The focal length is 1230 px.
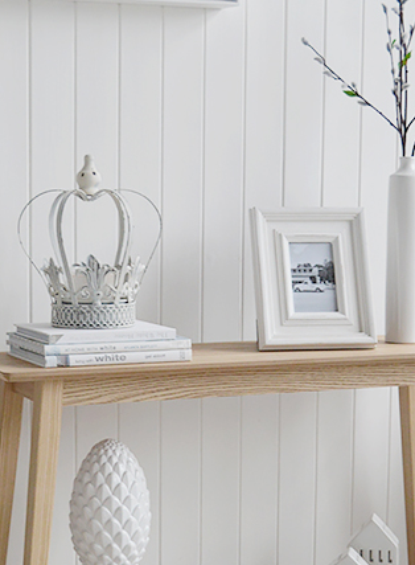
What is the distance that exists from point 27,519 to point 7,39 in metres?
0.92

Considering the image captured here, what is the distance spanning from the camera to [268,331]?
2.39 meters

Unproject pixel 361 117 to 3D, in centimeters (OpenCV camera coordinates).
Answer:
(34, -36, 273)

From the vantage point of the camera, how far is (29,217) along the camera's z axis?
7.97 feet

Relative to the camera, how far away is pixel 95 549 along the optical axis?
2244 millimetres

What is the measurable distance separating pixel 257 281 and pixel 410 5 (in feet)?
2.59

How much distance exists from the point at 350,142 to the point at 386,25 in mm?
267

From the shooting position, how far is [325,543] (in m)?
2.77

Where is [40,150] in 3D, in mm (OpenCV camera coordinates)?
(-329, -259, 2431)

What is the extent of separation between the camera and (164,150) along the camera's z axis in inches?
100

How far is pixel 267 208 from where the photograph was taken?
248 cm

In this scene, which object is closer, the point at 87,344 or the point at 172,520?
the point at 87,344

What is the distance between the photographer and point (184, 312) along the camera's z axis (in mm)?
2579

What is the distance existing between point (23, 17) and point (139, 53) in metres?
0.25

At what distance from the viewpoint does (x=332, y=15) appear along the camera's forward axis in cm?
269

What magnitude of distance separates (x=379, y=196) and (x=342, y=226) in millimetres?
294

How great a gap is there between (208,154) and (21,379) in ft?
2.43

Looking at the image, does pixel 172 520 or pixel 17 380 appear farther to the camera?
pixel 172 520

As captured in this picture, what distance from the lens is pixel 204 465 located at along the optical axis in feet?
8.61

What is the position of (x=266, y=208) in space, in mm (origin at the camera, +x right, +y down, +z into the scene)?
(118, -148, 2480)

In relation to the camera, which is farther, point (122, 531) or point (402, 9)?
point (402, 9)
